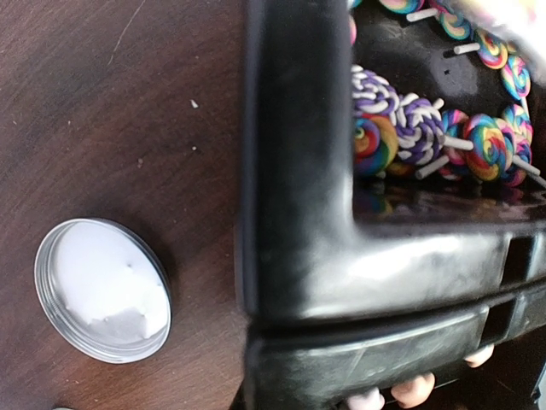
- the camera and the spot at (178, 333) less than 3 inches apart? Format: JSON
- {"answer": false}
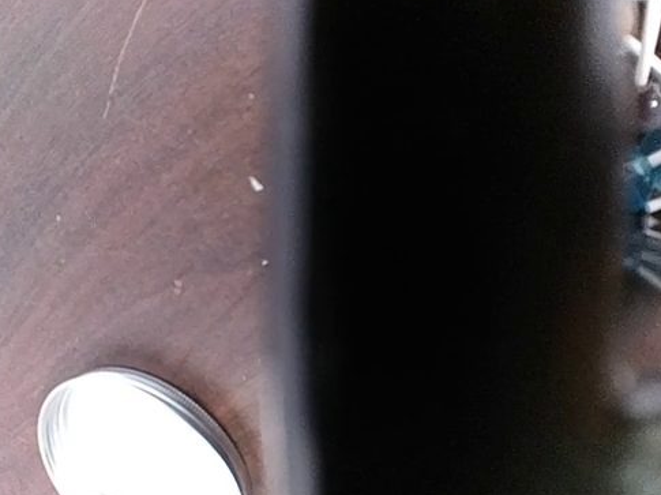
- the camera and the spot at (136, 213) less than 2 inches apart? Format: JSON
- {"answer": false}
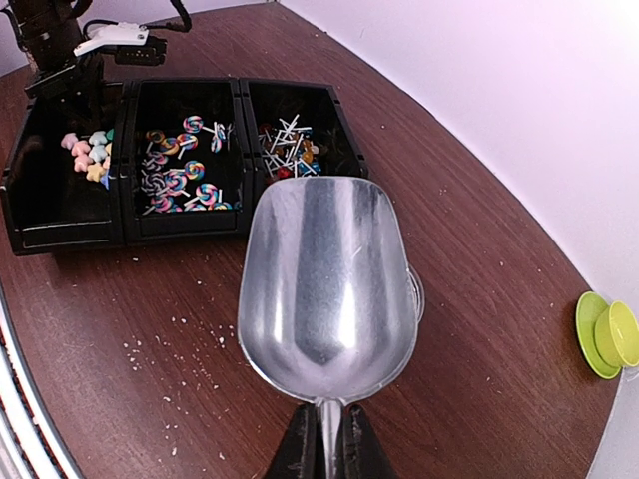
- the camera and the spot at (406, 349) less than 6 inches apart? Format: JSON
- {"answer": true}
